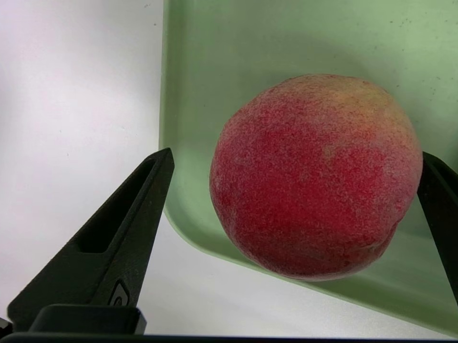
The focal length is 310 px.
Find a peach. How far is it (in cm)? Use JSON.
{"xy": [316, 176], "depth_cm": 7.9}
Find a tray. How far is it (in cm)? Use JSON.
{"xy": [337, 38], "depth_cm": 12.7}
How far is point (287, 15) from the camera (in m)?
0.130
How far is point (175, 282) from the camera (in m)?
0.206
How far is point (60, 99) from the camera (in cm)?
18.6
